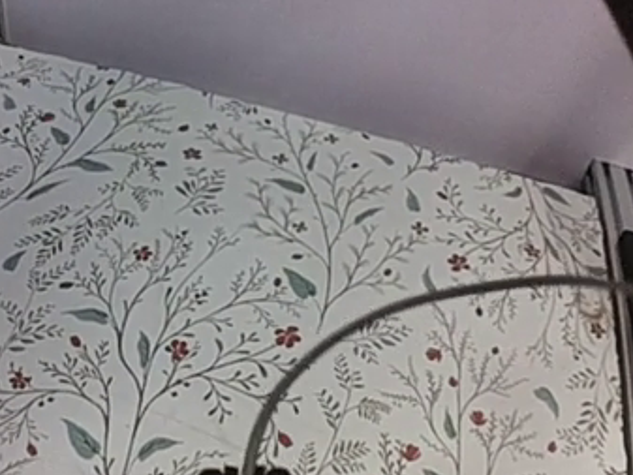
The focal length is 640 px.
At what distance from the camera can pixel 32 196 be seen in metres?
0.489

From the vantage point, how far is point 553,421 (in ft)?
1.379

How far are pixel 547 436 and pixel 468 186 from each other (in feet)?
0.847

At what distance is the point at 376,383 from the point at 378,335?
0.136 ft

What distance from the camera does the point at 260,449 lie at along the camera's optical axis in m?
0.376

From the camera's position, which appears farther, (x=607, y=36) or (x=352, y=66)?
(x=352, y=66)

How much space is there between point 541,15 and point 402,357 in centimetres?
35.6

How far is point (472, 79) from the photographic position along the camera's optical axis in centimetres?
63.1

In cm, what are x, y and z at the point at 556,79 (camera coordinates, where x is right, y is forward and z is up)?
(24.8, 61.0, 15.4)

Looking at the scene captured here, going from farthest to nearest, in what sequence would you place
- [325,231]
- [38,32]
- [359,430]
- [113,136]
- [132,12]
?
[38,32], [132,12], [113,136], [325,231], [359,430]

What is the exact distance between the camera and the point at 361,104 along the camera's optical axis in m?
0.676

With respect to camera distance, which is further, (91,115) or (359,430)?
(91,115)

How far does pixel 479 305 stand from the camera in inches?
19.24

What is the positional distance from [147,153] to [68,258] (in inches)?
5.53

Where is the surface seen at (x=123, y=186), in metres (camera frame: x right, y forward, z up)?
(-0.160, 0.514, 0.041)

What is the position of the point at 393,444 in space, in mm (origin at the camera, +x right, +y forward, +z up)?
(50, 392, -131)

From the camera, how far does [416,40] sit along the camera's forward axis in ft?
2.015

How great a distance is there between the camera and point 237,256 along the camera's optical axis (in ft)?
1.588

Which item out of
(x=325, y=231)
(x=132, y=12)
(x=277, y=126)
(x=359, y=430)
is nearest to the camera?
(x=359, y=430)

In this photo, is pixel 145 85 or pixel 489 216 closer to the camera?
pixel 489 216

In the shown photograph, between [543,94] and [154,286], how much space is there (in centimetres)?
43.1

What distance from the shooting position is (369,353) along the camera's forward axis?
43.9cm

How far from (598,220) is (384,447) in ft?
1.111
